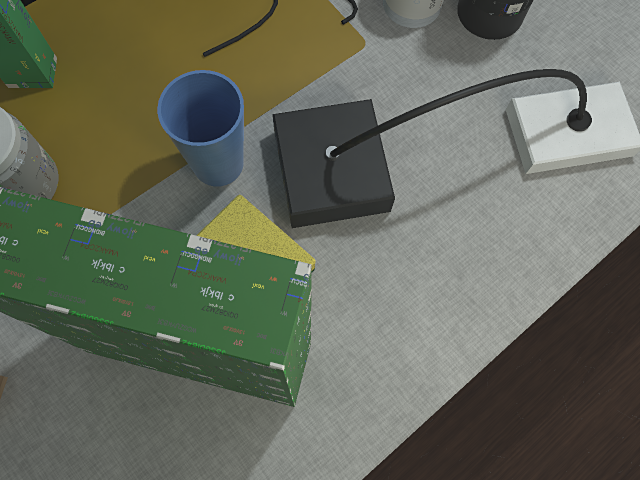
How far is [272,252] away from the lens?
60.2 cm

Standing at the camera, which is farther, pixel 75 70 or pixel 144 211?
pixel 75 70

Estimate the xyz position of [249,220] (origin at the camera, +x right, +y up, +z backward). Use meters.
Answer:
(-0.068, 0.019, -0.612)

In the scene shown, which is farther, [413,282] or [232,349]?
[413,282]

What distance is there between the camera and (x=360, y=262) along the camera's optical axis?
2.065ft

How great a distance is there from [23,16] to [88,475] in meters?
0.434

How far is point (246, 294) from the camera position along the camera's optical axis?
0.342m

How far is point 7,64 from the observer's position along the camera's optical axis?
2.110ft

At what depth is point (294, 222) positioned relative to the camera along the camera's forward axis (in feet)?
2.043

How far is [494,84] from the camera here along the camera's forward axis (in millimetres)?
521

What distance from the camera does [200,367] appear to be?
17.32 inches

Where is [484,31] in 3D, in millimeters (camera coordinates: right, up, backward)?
(182, 230, -705)

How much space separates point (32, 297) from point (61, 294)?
15mm

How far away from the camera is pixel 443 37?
71.5cm

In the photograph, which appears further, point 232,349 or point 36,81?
point 36,81

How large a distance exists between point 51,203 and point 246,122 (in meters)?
0.344

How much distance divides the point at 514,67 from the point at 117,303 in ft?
1.758
